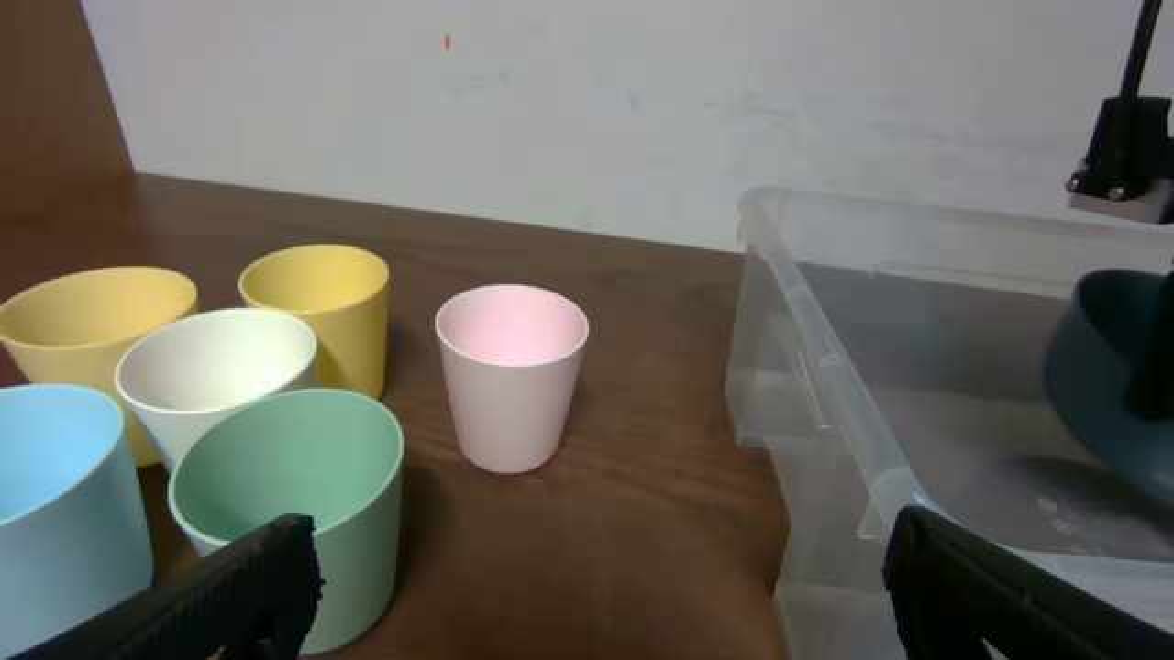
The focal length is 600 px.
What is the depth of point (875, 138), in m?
0.537
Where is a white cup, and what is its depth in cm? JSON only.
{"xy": [230, 356], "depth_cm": 29.2}
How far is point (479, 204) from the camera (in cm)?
62.1
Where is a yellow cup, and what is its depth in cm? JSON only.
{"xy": [76, 319], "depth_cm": 30.3}
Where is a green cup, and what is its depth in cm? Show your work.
Location: (299, 455)
Edge pixels: (227, 418), (394, 579)
Size in the image = sqrt((394 - 227)**2 + (579 - 418)**2) = 232 px
True size ~ 9.4 cm
Depth = focal length * true size / size in the image = 600 * 9.4 / 232 = 24.3 cm
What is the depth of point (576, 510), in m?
0.314
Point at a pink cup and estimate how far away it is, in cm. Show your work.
Location: (510, 329)
Edge pixels: (504, 285), (537, 467)
Size in the image = sqrt((537 - 504)**2 + (467 - 285)**2) = 185 px
True size ~ 10.3 cm
Depth = focal length * true size / size in the image = 600 * 10.3 / 185 = 33.4 cm
